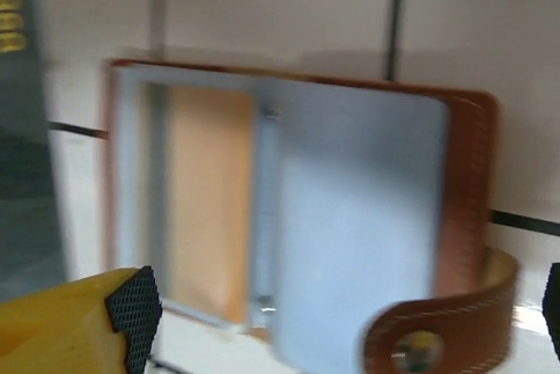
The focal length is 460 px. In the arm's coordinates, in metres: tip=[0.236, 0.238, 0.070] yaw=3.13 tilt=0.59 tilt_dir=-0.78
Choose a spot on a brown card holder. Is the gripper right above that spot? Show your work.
Brown card holder: pixel (363, 221)
Spot straight below the gripper: (411, 234)
Gap right in the image: about -0.015 m
Gap up in the image: about 0.002 m
Image right, in the arm's axes = (cos(yaw), sin(yaw)) = (cos(3.13), sin(3.13)) = (-1.000, 0.012)
Image up, in the arm's axes = (-sin(yaw), cos(yaw)) = (-0.012, -1.000)
Move = gap right * image right + gap up * image up = -0.015 * (-1.000, 0.012) + 0.002 * (-0.012, -1.000) = (0.015, -0.002) m
New position = tip + move = (0.236, 0.238) + (0.015, -0.002) = (0.251, 0.236) m
Length of the move = sqrt(0.015^2 + (-0.002)^2) = 0.015 m
Lined up (within 0.02 m)? 0.015 < 0.02, so yes
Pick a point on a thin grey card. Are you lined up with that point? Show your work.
Thin grey card: pixel (5, 152)
Spot straight below the gripper: (411, 234)
Gap right in the image: about -0.214 m
Gap up in the image: about 0.014 m
Image right, in the arm's axes = (cos(yaw), sin(yaw)) = (cos(3.13), sin(3.13)) = (-1.000, 0.012)
Image up, in the arm's axes = (-sin(yaw), cos(yaw)) = (-0.012, -1.000)
Move = gap right * image right + gap up * image up = -0.214 * (-1.000, 0.012) + 0.014 * (-0.012, -1.000) = (0.214, -0.017) m
New position = tip + move = (0.236, 0.238) + (0.214, -0.017) = (0.450, 0.221) m
Length of the move = sqrt(0.214^2 + (-0.017)^2) = 0.215 m
Lined up (within 0.02 m)? 0.215 >= 0.02, so no
